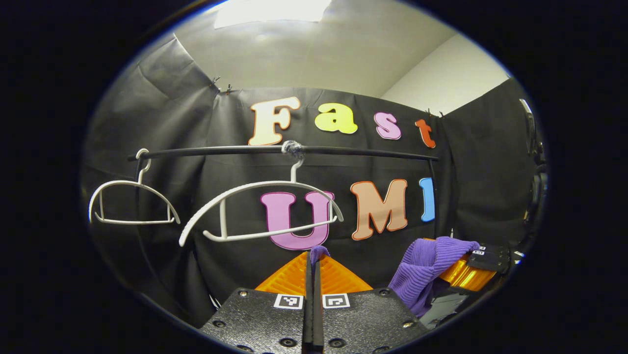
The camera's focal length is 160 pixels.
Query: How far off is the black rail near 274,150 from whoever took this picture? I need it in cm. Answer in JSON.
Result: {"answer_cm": 27.1}
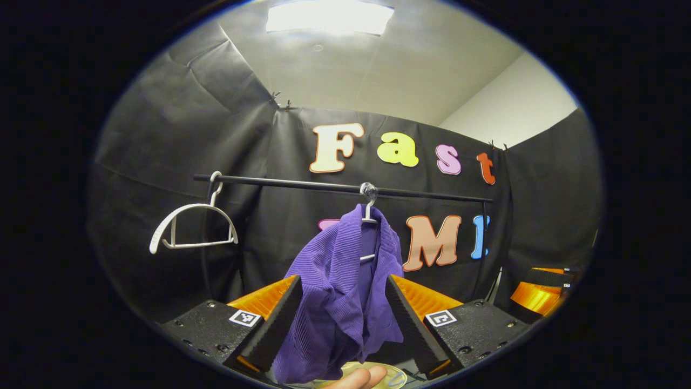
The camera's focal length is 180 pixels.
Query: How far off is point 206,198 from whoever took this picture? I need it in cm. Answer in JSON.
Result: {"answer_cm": 39.2}
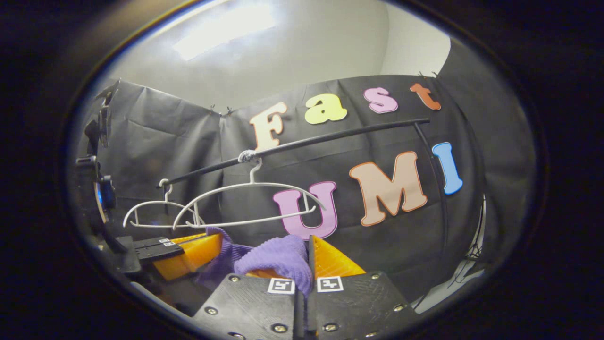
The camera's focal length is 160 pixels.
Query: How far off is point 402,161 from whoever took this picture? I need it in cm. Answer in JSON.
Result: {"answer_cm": 58.9}
